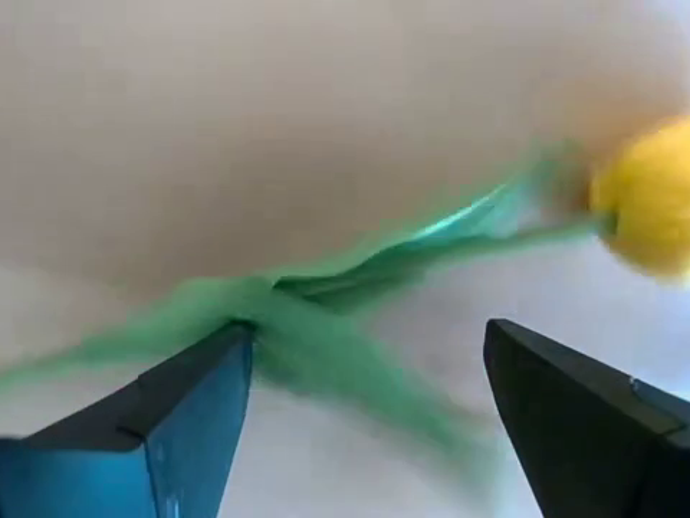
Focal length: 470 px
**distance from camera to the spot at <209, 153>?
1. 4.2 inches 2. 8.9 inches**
1

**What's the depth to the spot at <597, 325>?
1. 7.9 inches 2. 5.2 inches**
2

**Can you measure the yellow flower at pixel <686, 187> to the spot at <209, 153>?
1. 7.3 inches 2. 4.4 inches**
2

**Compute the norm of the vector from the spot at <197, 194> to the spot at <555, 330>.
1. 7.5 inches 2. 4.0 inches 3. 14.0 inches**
2

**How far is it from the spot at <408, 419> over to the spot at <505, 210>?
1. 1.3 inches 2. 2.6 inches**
2

